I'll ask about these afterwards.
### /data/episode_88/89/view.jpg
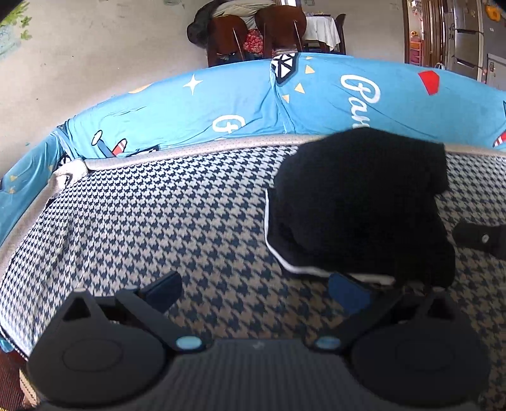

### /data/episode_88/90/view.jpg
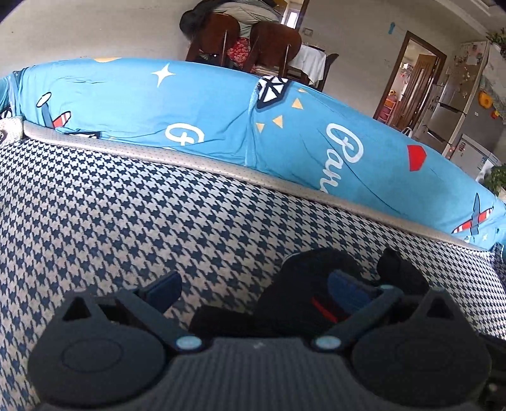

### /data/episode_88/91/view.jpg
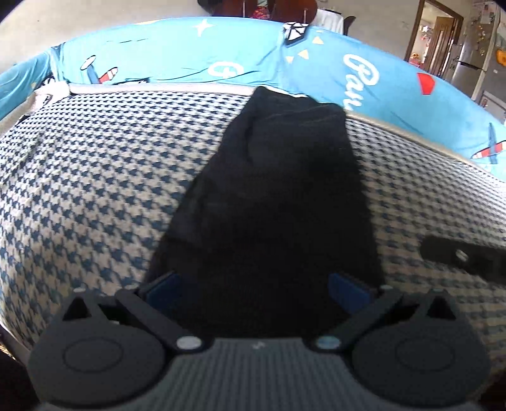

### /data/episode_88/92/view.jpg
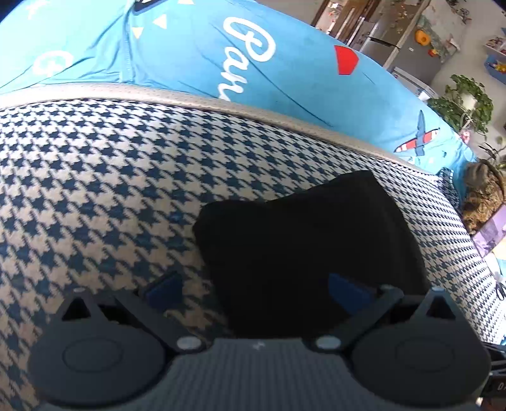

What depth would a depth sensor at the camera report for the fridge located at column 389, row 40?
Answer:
about 152.2 cm
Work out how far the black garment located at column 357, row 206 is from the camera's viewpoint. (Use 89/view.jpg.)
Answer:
about 19.6 cm
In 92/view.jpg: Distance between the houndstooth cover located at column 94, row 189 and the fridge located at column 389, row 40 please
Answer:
about 259.4 cm
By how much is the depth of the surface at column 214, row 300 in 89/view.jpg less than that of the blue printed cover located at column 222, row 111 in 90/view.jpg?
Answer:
12.6 cm
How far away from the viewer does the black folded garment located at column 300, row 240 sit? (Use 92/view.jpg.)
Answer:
about 16.9 cm
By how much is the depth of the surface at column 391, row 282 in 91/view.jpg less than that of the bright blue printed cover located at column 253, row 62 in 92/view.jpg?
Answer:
8.6 cm
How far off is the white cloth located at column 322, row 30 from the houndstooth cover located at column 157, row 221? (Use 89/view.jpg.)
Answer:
about 197.0 cm
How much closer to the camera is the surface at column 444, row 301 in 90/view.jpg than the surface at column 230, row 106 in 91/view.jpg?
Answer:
32.6 cm
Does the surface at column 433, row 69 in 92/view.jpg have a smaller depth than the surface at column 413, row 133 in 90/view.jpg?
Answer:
yes
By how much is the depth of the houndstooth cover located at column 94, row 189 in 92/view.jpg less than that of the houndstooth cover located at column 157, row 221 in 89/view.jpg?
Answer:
21.7 cm
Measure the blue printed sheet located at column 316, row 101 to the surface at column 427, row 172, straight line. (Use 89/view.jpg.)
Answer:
about 32.7 cm
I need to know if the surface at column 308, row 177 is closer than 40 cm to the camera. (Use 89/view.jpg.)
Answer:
yes
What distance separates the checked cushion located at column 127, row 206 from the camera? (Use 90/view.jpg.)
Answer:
about 30.0 cm
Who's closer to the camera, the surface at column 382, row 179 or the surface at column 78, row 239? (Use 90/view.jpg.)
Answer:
the surface at column 78, row 239
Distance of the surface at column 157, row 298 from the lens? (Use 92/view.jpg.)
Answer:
about 9.9 cm
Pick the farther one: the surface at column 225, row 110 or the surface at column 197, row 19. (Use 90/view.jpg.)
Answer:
the surface at column 197, row 19
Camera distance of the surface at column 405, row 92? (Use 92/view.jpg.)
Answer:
about 39.8 cm
